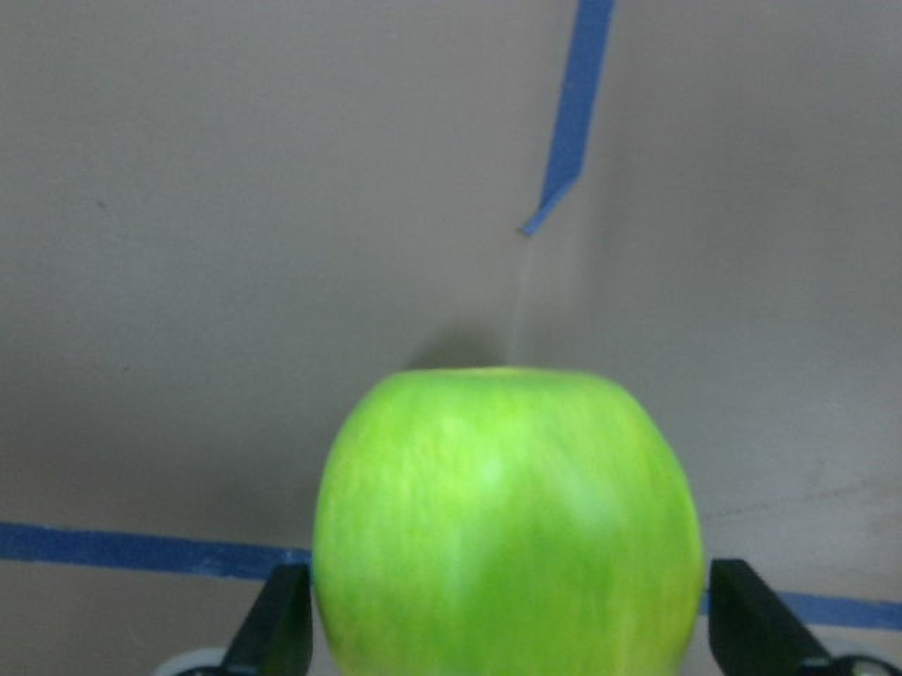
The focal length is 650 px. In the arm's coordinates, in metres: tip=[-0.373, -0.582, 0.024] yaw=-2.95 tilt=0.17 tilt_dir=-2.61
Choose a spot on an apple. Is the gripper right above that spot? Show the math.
Apple: at (505, 528)
Going straight down, the gripper lands at: (505, 574)
Gap right in the image ≈ -0.006 m
Gap up in the image ≈ 0.022 m
Image right, in the arm's axes = (cos(yaw), sin(yaw)) = (cos(-2.95), sin(-2.95)) = (-0.982, -0.190)
Image up, in the arm's axes = (-sin(yaw), cos(yaw)) = (0.190, -0.982)
Move = gap right × image right + gap up × image up = -0.006 × (-0.982, -0.190) + 0.022 × (0.190, -0.982) = (0.010, -0.020) m
New position = tip + move = (-0.373, -0.582) + (0.010, -0.020) = (-0.363, -0.602) m
Length of the move = √(0.010² + (-0.020)²) = 0.022 m
Lined up (within 0.02 m)? 0.022 ≥ 0.02, so no
